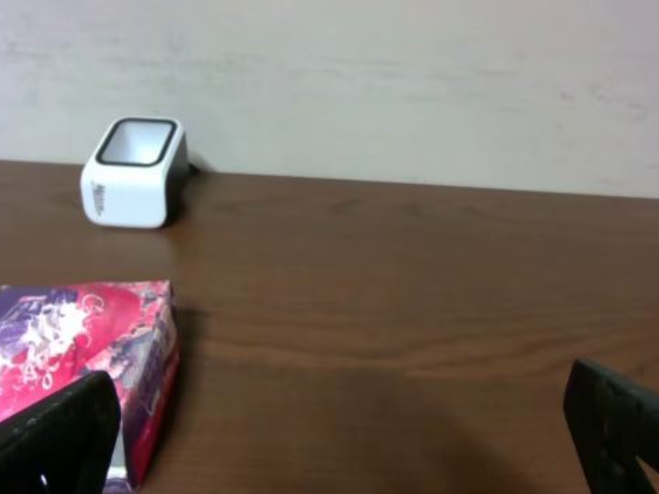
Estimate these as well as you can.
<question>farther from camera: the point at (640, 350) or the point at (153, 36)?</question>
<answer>the point at (153, 36)</answer>
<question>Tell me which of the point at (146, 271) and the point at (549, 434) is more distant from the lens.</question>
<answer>the point at (146, 271)</answer>
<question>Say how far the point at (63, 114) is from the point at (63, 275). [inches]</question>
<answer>11.3 in</answer>
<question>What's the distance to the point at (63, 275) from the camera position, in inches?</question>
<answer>15.7 in</answer>
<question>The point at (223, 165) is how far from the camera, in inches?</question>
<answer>23.8 in</answer>
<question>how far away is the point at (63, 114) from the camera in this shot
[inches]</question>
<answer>22.8 in</answer>
